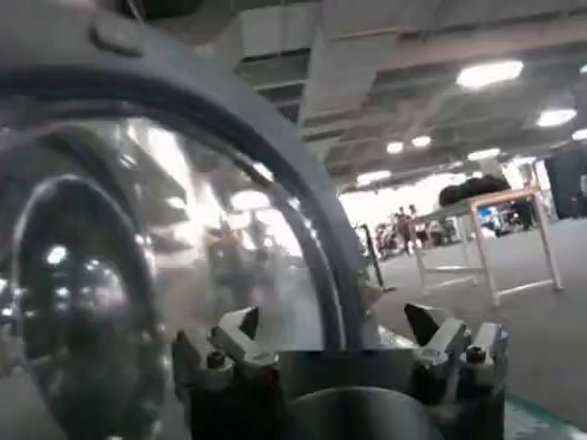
Depth-wise, which is further back, the surface at (371, 67) or the surface at (372, 36)?
surface at (371, 67)

Let me know the depth of the surface at (271, 22). [feet] Leave out the unit.
17.4

I'd like to know the distance between the surface at (371, 67) and the surface at (355, 86). [feet] Leave out the unit.
2.0

Estimate how far from the lens the surface at (230, 32) is. [feet] Leave out the unit.
17.5

Compared with the surface at (348, 46), is the surface at (355, 86) closer to the camera? Yes or no?
No.

Compute the norm of the vector from the surface at (230, 32) to the surface at (346, 50). [feet] Leave out the unit.
5.3

How far does the surface at (346, 50) lie from the point of view of this shot in feet? Leave out the unit.
18.5

